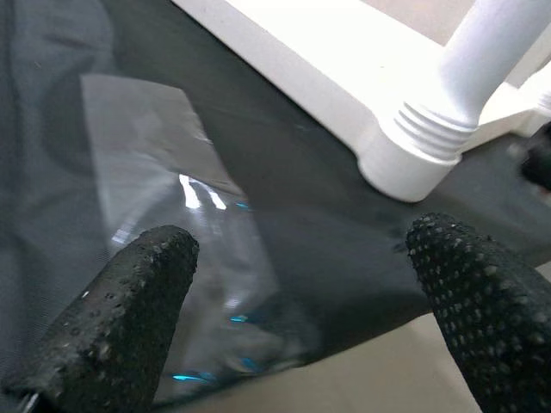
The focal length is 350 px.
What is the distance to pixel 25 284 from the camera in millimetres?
113

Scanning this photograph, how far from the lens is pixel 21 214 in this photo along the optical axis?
0.132 metres

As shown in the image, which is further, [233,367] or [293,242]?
[293,242]

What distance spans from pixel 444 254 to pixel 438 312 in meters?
0.014

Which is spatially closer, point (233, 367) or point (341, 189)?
point (233, 367)

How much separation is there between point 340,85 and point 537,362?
0.798 ft

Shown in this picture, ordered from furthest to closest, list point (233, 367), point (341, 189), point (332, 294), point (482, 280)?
point (341, 189) → point (332, 294) → point (233, 367) → point (482, 280)

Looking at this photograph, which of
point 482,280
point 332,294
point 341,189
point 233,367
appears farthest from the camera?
point 341,189

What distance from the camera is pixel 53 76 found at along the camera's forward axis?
0.685ft

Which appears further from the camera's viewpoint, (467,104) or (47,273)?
(467,104)

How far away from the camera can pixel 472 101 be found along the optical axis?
0.207 meters

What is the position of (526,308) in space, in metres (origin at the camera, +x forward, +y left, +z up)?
(0.060, -0.043, -0.018)

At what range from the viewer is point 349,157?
26.6 cm

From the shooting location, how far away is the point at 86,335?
5.7 cm

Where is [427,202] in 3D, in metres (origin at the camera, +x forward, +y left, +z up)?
(0.254, -0.109, 0.002)

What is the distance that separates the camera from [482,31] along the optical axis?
0.617ft

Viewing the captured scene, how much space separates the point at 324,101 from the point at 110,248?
208 millimetres

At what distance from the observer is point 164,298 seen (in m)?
0.078

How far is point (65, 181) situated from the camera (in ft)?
0.491

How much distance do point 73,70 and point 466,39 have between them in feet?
0.776

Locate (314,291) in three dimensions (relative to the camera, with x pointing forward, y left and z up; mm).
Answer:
(157, -16, -38)

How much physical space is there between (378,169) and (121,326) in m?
0.208

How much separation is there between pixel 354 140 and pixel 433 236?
18.6 centimetres
